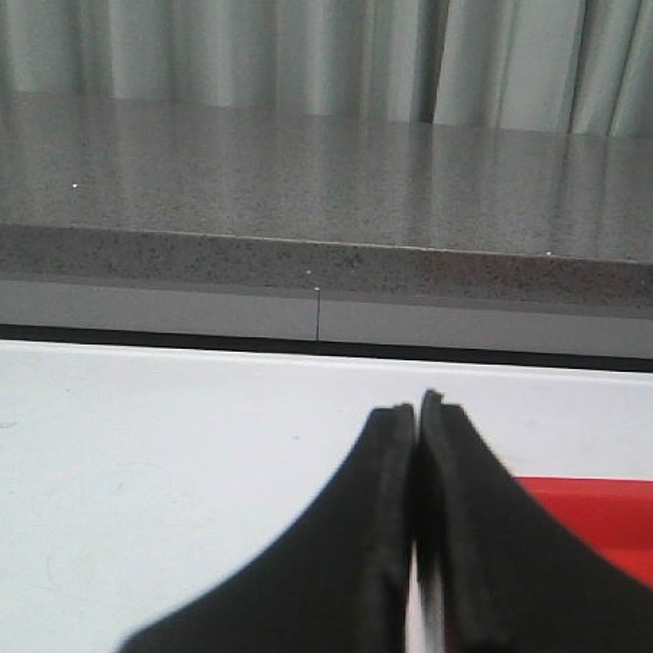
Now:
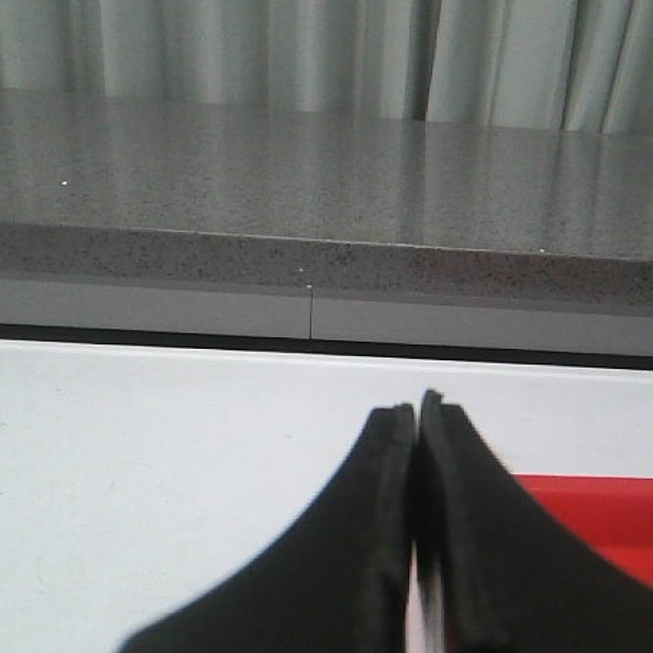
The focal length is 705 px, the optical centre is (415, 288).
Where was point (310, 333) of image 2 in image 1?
[316, 335]
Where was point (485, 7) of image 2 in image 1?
[492, 11]
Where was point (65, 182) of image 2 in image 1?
[75, 184]
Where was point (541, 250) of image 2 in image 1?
[548, 252]
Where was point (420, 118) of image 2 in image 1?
[427, 121]
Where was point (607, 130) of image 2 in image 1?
[615, 133]
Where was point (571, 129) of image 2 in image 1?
[579, 131]
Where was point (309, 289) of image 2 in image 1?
[316, 290]
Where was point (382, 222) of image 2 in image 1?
[389, 225]
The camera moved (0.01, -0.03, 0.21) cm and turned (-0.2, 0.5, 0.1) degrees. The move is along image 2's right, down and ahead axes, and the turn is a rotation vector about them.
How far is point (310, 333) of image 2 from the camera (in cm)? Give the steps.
In image 1: (316, 335)
Lens distortion: small
Without the rotation = (316, 335) rotated by (0.2, -0.5, -0.1) degrees = (310, 333)
Disparity in x = 310 - 310 = 0 px, too small to triangulate
Depth ≈ 58.0 cm
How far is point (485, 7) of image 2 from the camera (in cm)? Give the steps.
In image 1: (492, 11)
Lens distortion: small
Without the rotation = (492, 11) rotated by (0.2, -0.5, -0.1) degrees = (485, 8)
Disparity in y = 8 - 7 = 1 px, too small to triangulate
Depth ≈ 107.1 cm
